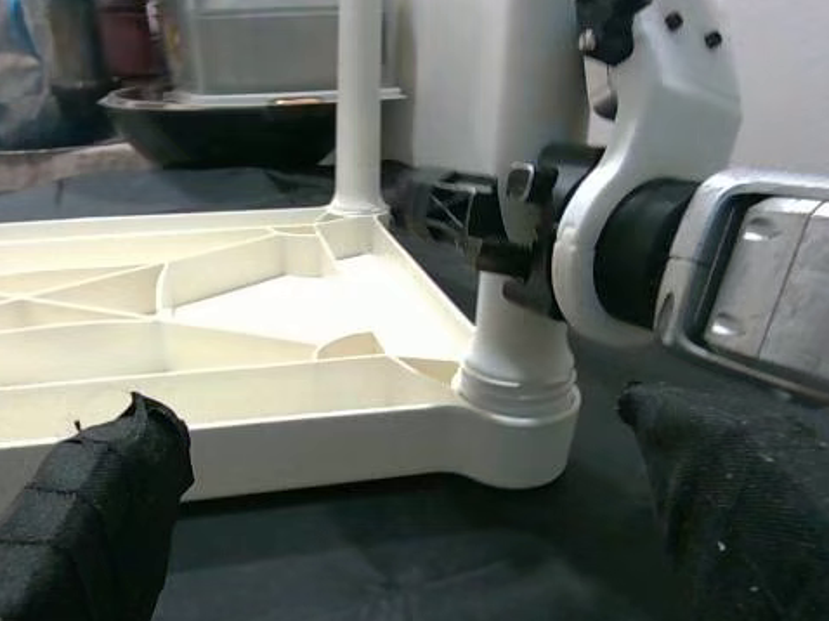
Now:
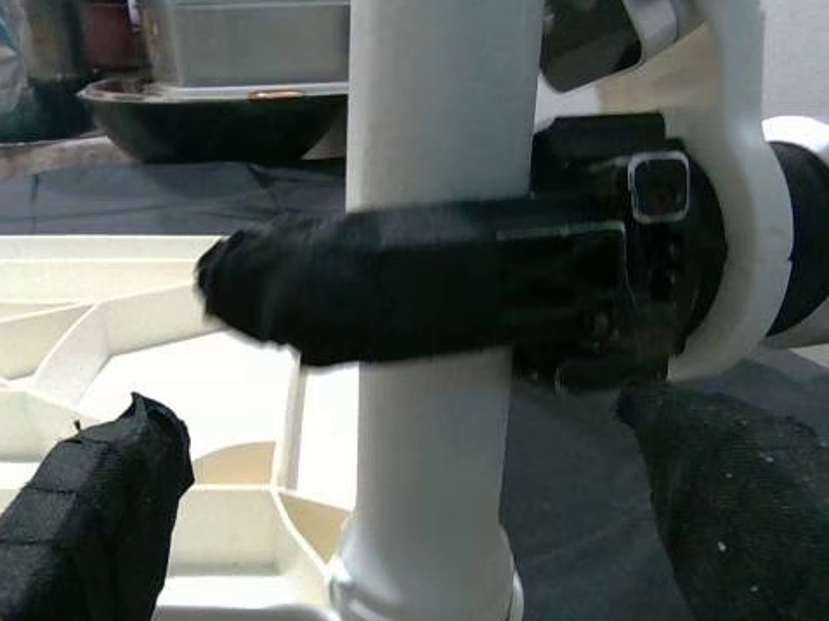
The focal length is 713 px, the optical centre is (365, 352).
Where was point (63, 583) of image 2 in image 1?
on the gripper
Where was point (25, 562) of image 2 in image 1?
on the gripper
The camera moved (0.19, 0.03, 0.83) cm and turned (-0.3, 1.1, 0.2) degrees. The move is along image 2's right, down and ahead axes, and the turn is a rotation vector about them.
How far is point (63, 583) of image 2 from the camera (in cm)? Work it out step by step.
In image 1: it moves with the camera, so can't triangulate
Depth ≈ 6.5 cm
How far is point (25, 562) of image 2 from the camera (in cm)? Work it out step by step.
In image 1: it moves with the camera, so can't triangulate
Depth ≈ 6.4 cm
